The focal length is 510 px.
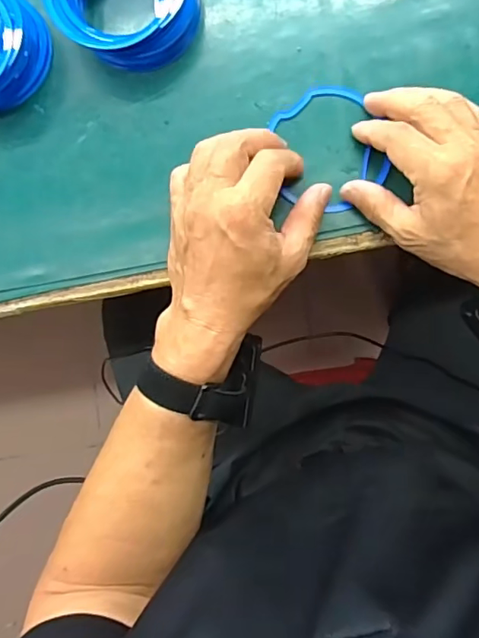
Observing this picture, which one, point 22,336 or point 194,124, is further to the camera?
point 22,336

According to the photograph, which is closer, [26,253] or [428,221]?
[428,221]

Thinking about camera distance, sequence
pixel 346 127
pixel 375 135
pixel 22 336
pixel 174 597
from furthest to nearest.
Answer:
pixel 22 336 > pixel 346 127 > pixel 375 135 > pixel 174 597

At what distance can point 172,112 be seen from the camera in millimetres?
383

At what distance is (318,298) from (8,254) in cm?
84.9

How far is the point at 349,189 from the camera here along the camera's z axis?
0.351m

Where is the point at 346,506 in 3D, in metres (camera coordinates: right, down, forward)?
(0.069, 0.119, 0.335)

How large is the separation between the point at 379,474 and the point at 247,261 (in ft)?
0.596

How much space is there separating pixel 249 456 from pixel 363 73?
371mm

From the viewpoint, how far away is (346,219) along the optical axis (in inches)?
14.63

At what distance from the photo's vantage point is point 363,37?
1.202 feet

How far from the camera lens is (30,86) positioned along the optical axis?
0.390 meters

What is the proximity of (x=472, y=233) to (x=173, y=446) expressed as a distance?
0.778 feet

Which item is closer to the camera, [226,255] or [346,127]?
[226,255]

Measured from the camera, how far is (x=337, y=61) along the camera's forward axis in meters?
0.369

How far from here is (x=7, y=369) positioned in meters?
1.308

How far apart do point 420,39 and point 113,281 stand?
0.961 ft

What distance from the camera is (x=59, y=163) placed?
0.393 meters

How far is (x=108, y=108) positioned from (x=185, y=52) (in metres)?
0.073

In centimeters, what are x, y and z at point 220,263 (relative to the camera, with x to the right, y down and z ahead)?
(-1.1, -3.6, 32.7)

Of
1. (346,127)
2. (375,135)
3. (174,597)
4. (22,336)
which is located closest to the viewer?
(174,597)

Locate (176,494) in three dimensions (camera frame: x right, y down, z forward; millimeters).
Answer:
(-42, 117, 360)

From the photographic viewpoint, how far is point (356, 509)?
328mm
